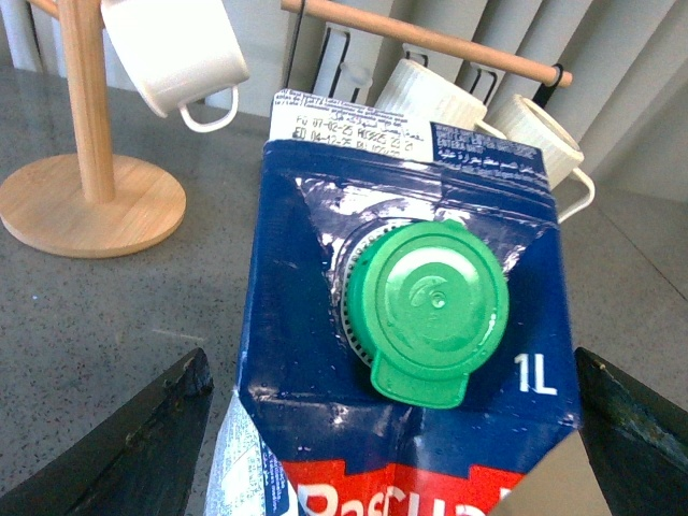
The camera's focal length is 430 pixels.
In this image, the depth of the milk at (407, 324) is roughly 2.9 inches.
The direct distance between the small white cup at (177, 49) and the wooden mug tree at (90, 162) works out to 4.4 inches.
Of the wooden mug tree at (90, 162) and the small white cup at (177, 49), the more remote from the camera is the wooden mug tree.
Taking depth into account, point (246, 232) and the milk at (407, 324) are 12.4 inches apart.
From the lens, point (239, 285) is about 12.7 inches away.
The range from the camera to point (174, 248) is 13.1 inches.
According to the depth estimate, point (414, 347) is 2.8 inches from the camera.
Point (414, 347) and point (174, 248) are 11.7 inches apart.
